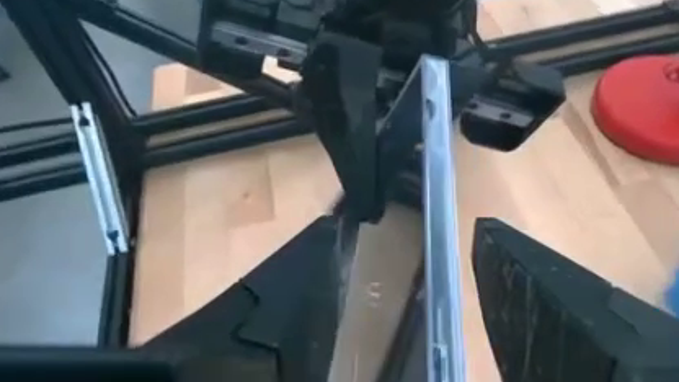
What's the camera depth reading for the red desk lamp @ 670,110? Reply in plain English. The distance between the lens and the red desk lamp @ 670,110 is 520 millimeters.
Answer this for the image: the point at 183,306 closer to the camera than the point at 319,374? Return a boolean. false
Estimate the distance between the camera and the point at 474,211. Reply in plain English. The camera sees the point at 474,211 at a depth of 513 millimeters.
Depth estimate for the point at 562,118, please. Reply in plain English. From the viewpoint of this photo, the point at 562,118 is 571 millimeters away.
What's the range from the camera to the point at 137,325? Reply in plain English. Measured from the camera, the point at 137,325 is 485 millimeters away.
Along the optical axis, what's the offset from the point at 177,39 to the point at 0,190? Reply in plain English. Along the optical axis, the point at 0,190 is offset behind the point at 177,39 by 102 millimeters.
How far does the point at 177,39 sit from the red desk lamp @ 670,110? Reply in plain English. Measured point to point, the red desk lamp @ 670,110 and the point at 177,39 are 494 millimeters apart.
